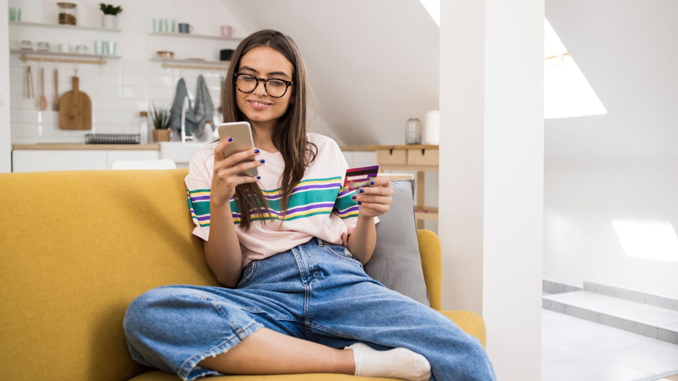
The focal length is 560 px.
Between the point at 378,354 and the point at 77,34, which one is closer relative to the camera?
the point at 378,354

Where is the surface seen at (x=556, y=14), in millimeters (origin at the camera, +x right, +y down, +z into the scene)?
(1005, -814, 2605)

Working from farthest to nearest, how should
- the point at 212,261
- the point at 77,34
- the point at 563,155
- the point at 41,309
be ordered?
1. the point at 77,34
2. the point at 563,155
3. the point at 212,261
4. the point at 41,309

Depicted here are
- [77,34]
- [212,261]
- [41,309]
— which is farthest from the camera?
[77,34]

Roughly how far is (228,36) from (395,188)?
382 centimetres

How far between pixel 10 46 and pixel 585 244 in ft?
14.9

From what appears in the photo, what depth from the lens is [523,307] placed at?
1.87m

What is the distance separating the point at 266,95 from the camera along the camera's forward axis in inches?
60.8

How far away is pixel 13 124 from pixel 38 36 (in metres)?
0.75

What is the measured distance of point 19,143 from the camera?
15.2 ft

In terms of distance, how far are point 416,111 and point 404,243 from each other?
2.65 meters

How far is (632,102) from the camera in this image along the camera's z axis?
275cm

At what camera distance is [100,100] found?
4.83 metres

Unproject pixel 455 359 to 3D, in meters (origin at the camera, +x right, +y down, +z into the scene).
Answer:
(0.24, 0.34, 1.15)

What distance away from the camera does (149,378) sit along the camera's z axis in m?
1.15

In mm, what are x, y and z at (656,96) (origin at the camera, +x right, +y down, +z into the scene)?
(1484, -442, 2633)

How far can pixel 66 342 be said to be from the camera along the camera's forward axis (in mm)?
1128

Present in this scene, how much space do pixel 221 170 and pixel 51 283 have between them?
0.41m

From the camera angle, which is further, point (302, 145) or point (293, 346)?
point (302, 145)

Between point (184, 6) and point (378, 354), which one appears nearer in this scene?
point (378, 354)

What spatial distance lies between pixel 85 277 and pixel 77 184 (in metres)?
0.22

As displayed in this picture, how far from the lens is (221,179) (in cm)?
126

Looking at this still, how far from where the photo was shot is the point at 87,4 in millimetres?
4793
